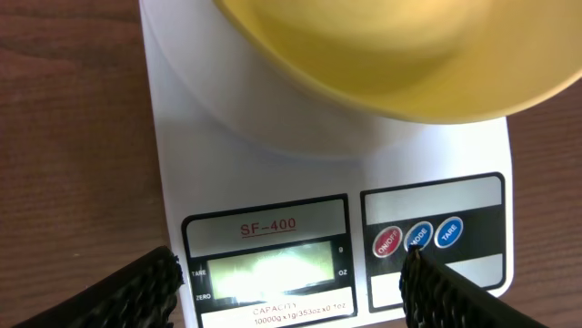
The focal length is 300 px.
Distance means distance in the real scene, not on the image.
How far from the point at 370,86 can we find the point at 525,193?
0.122m

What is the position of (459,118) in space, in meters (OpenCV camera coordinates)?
(0.036, -0.010, 0.063)

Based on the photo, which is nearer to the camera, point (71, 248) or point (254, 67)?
point (254, 67)

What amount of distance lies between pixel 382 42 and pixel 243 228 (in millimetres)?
88

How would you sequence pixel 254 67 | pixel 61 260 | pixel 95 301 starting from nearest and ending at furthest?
pixel 95 301, pixel 254 67, pixel 61 260

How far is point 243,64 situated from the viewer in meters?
0.105

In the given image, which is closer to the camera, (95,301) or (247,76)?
(95,301)

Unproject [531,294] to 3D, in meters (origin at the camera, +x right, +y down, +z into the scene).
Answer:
(0.128, 0.070, 0.158)

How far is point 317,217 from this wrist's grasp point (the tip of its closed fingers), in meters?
0.032

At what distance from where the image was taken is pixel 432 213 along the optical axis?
5.10 inches

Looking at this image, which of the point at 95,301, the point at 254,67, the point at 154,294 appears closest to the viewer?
the point at 95,301

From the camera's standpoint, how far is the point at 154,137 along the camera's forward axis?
0.136 metres

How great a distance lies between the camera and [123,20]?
0.444 ft

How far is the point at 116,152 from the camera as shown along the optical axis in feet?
0.440

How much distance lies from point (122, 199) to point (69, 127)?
40 mm

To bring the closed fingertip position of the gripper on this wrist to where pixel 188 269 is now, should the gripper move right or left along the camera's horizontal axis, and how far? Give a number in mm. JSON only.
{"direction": "left", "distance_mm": 41}

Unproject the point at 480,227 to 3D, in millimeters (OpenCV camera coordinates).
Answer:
(85, 29, 133)

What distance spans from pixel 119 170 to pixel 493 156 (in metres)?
0.169

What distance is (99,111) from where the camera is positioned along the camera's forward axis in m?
0.133

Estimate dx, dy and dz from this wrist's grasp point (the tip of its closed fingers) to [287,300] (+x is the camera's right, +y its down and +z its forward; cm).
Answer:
(-0.2, 2.4, 3.0)

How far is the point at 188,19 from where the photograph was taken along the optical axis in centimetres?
10.2

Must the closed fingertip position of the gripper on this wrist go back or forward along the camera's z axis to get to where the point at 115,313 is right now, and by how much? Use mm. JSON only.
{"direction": "back", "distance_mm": 29}

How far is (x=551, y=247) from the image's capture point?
6.28 inches

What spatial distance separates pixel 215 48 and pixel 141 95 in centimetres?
5.4

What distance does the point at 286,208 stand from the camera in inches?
4.76

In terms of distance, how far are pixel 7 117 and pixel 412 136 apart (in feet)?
0.580

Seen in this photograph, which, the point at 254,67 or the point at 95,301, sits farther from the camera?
the point at 254,67
